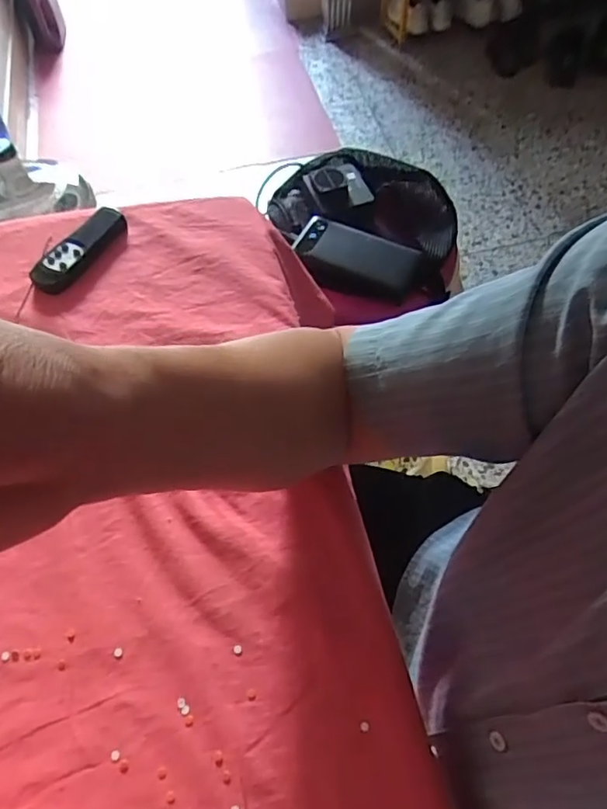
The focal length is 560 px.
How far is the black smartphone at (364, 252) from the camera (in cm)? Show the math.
Opposite edges: (294, 241), (414, 281)
Physical span parallel to the image plane ~ 15.4 cm
Span in the image = sqrt((414 - 294)**2 + (281 - 241)**2) = 126 px
Depth = focal length * physical span / span in the image = 560 * 15.4 / 126 = 68.4 cm
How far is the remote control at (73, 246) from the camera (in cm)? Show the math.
Opposite edges: (36, 288), (121, 212)
Physical span parallel to the image plane ~ 11.4 cm
Span in the image = sqrt((121 - 36)**2 + (288 - 212)**2) = 114 px
Depth = focal length * physical span / span in the image = 560 * 11.4 / 114 = 56.0 cm
